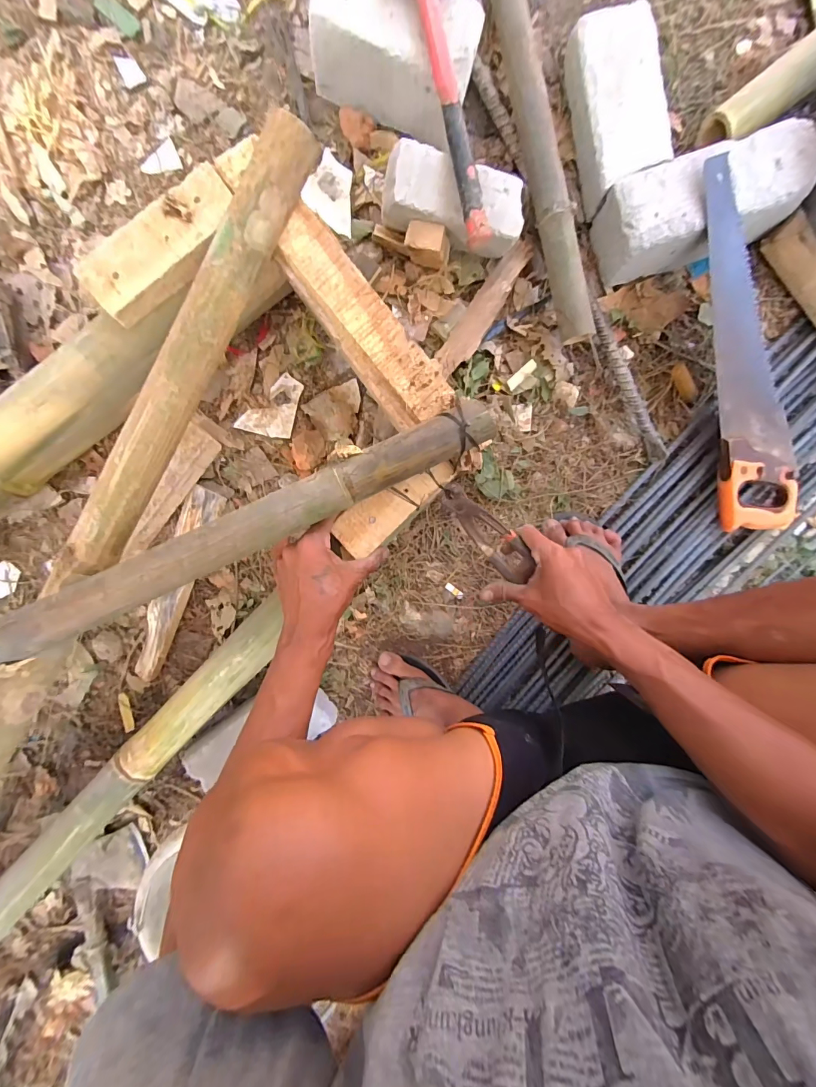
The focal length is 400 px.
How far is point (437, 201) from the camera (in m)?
0.50
